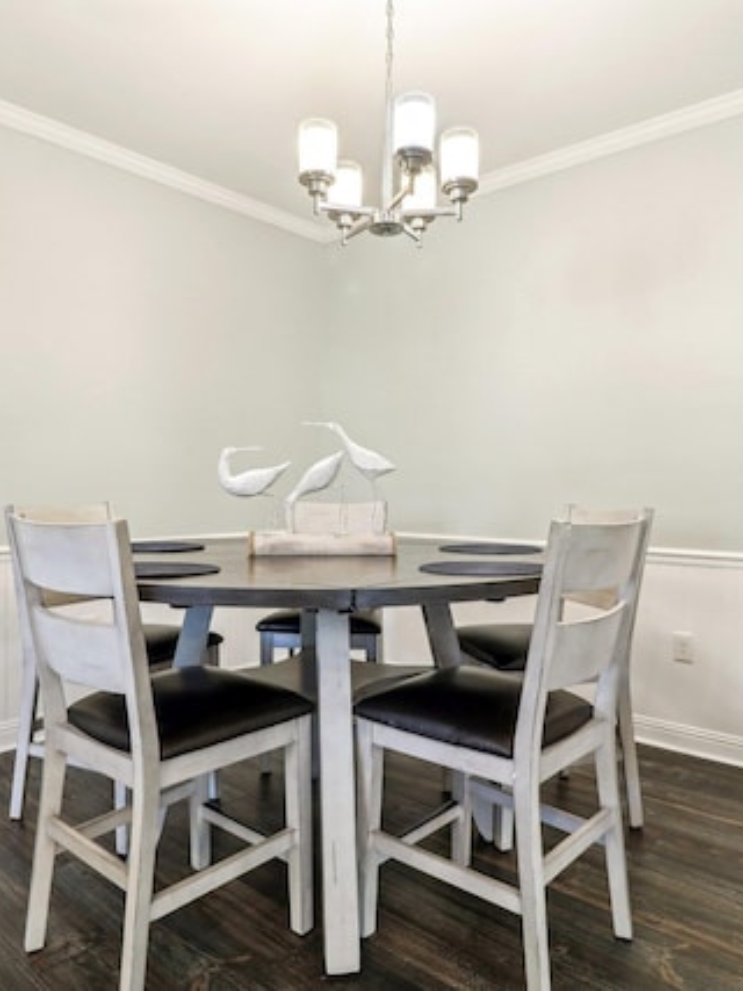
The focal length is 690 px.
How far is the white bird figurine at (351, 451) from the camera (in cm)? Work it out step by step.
Endpoints: (306, 422), (376, 494)
Actual size ≈ 29.1 cm
Size in pixels = √((376 - 306)² + (494 - 422)²) = 100 px
Distance from the camera = focal length · actual size / size in pixels = 690 · 29.1 / 100 = 200.8 cm
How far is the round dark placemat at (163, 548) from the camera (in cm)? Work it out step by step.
Endpoints: (130, 548), (205, 546)
Actual size ≈ 23.5 cm
Size in pixels = √((205 - 130)² + (548 - 546)²) = 75 px
Distance from the camera = focal length · actual size / size in pixels = 690 · 23.5 / 75 = 216.2 cm
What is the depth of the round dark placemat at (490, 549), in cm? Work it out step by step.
Endpoints: (439, 548), (541, 548)
Actual size ≈ 33.6 cm
Size in pixels = 541 - 439 = 102 px
Distance from the camera = focal length · actual size / size in pixels = 690 · 33.6 / 102 = 227.3 cm
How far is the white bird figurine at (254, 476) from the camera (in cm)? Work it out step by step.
Endpoints: (217, 466), (290, 466)
Actual size ≈ 21.2 cm
Size in pixels = 290 - 217 = 73 px
Distance from the camera = focal length · actual size / size in pixels = 690 · 21.2 / 73 = 200.4 cm
